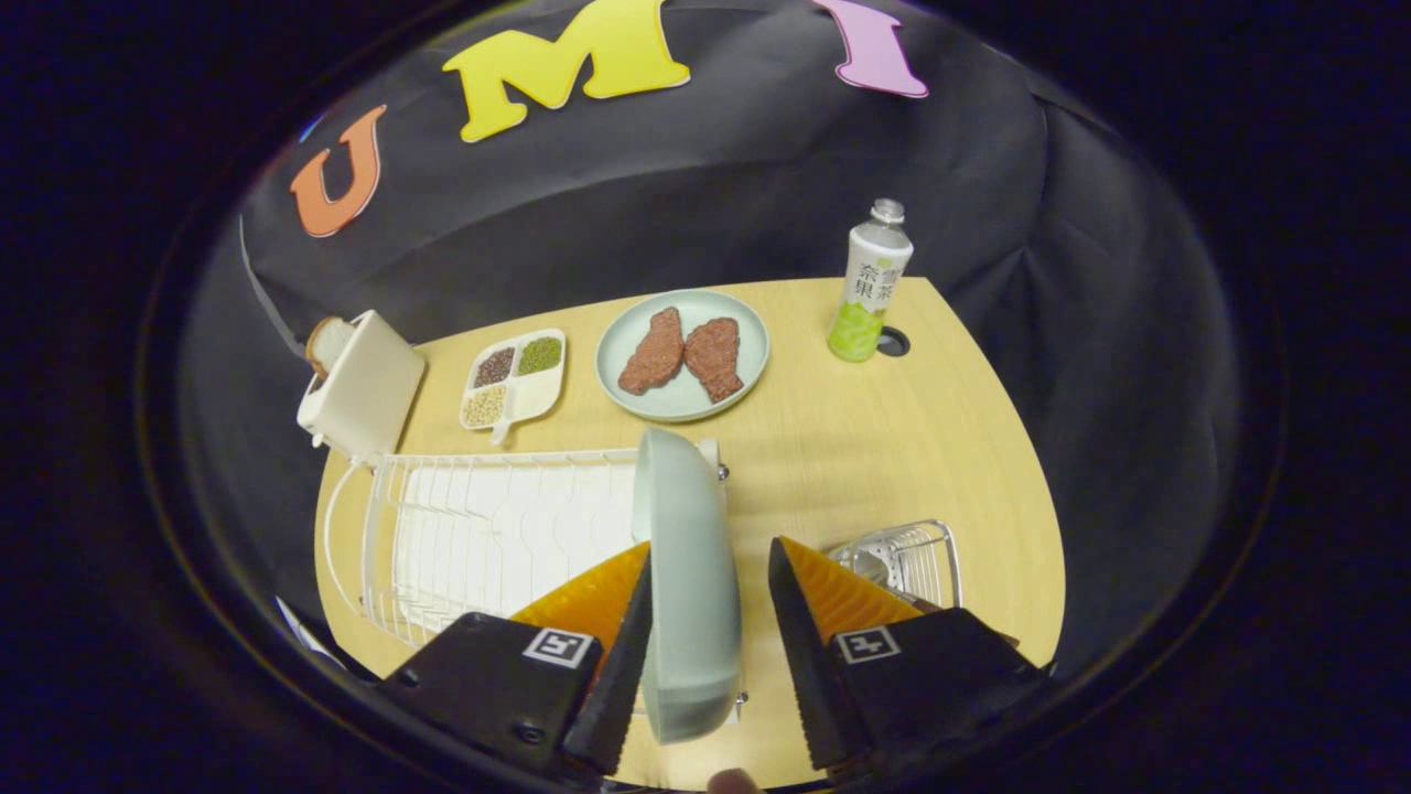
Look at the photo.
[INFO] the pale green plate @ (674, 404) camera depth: 0.382m
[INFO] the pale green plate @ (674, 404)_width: 0.209m
